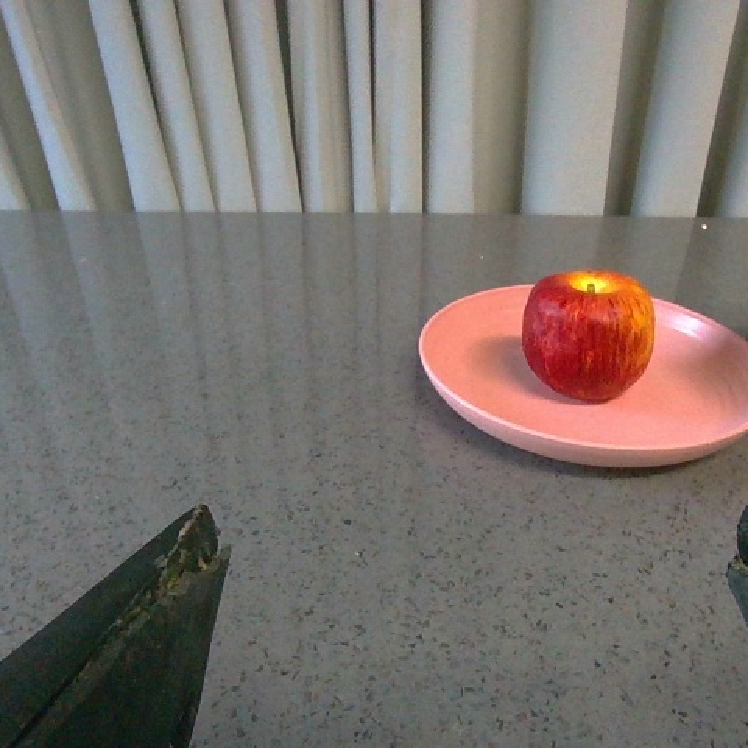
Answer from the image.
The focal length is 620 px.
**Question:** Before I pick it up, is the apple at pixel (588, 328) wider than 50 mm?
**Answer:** yep

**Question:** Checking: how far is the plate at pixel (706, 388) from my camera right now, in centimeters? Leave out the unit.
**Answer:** 35.5

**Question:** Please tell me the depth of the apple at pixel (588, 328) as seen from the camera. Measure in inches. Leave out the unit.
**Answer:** 12.3

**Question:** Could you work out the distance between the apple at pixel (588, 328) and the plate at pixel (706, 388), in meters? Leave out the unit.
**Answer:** 0.097

